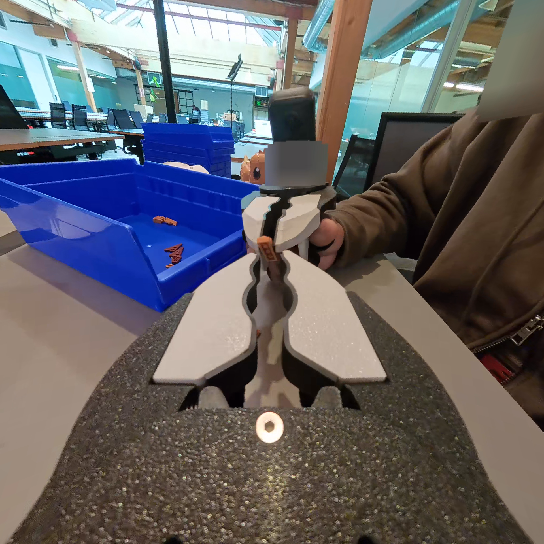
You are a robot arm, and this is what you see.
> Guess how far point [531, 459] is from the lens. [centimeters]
16.1 centimeters
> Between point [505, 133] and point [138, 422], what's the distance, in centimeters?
41.3 centimeters
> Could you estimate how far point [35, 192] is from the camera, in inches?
8.8 inches
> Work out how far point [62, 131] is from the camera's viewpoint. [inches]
99.7 inches
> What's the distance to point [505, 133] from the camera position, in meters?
0.262 meters
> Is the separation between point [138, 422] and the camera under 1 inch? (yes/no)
no
